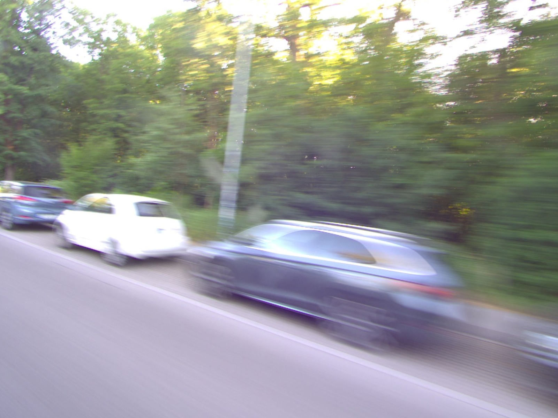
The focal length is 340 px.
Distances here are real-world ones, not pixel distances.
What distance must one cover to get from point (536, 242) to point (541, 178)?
151cm

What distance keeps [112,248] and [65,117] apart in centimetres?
2705

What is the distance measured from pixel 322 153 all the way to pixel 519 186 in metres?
4.92

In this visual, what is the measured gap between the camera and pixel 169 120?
15.4 meters

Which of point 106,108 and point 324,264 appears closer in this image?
point 324,264

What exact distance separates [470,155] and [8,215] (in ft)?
47.1

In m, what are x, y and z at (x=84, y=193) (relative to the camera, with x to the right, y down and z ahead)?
(-10.08, -0.79, 18.48)

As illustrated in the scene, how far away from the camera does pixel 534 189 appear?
765 cm

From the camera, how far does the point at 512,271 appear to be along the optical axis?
7.37m

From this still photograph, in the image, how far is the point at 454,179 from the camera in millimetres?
12371

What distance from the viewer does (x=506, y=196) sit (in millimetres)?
7950

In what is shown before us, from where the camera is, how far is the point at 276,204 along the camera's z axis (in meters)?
10.4

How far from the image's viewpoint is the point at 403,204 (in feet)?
30.6

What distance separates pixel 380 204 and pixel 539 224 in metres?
3.65

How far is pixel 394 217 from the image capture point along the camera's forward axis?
9.65 metres

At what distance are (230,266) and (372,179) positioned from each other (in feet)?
23.4

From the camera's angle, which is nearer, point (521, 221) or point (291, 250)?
point (291, 250)

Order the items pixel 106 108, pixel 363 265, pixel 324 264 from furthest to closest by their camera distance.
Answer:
1. pixel 106 108
2. pixel 324 264
3. pixel 363 265

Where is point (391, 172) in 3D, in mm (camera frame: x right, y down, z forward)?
(3189, -1003, 9615)

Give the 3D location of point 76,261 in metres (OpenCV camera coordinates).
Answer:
(-4.41, 1.11, 7.72)

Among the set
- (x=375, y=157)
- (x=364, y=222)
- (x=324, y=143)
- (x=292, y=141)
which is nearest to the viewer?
(x=375, y=157)

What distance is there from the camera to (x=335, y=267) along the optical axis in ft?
14.7

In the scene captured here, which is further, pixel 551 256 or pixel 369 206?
pixel 369 206
